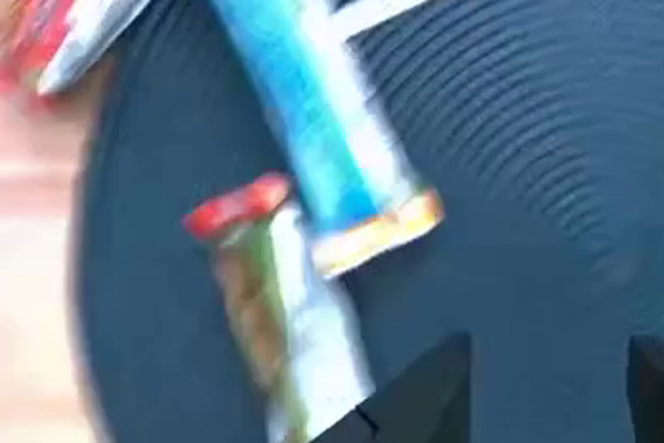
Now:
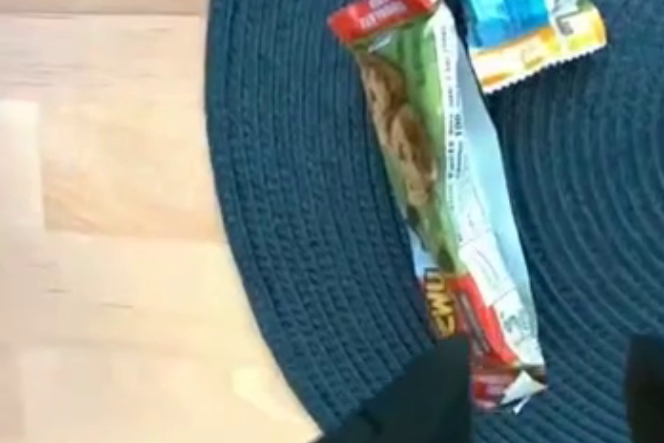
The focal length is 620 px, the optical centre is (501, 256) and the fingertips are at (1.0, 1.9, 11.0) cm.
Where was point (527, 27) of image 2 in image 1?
[366, 216]
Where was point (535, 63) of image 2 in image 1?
[370, 250]
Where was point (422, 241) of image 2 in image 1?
[276, 408]
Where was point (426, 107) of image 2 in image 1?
[277, 294]
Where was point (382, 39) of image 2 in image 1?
[233, 235]
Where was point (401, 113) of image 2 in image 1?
[255, 300]
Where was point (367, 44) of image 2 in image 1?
[219, 241]
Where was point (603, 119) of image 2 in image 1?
[440, 290]
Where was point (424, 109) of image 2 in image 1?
[276, 296]
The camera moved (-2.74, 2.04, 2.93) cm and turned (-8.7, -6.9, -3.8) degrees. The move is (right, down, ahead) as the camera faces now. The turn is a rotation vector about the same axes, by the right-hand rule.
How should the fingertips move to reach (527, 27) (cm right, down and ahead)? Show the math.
In image 1: (366, 216)
Lens distortion: small
Corrected for the turn = (366, 216) rotated by (8.7, 6.9, 3.8) degrees = (447, 115)
Disparity in y = 115 - 27 = 88 px
Pixels from centre = 115 - 256 = -141 px
Depth = (focal length * move down - pixels from centre * move ahead) / disparity = (620 * 2.04 - (-141) * 2.93) / 88 = (1264.8 - (-413.13)) / 88 = 1677.93 / 88 = 19.1 cm
Right of the camera = (x - centre x) * depth / focal length = (527 - 501) * 19.1 / 620 = 0.8 cm
Down from the camera = (y - centre y) * depth / focal length = (27 - 256) * 19.1 / 620 = -7.1 cm
From the fingertips = (right, down, depth) - fingertips = (0.8, -7.1, 19.1) - (1.0, 1.9, 11.0) = (-0.2, -9.0, 8.1) cm
Is that point where the fingertips would close? no
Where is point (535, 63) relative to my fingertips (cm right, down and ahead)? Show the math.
In image 1: (370, 250)
Lens distortion: small
Corrected for the turn = (370, 250) rotated by (8.7, 6.9, 3.8) degrees = (449, 150)
Disparity in y = 150 - 63 = 87 px
Pixels from centre = 150 - 256 = -106 px
Depth = (focal length * move down - pixels from centre * move ahead) / disparity = (620 * 2.04 - (-106) * 2.93) / 87 = (1264.8 - (-310.58)) / 87 = 1575.38 / 87 = 18.1 cm
Right of the camera = (x - centre x) * depth / focal length = (535 - 501) * 18.1 / 620 = 1.0 cm
Down from the camera = (y - centre y) * depth / focal length = (63 - 256) * 18.1 / 620 = -5.6 cm
From the fingertips = (right, down, depth) - fingertips = (1.0, -5.6, 18.1) - (1.0, 1.9, 11.0) = (0.0, -7.5, 7.1) cm
Is that point where the fingertips would close? no
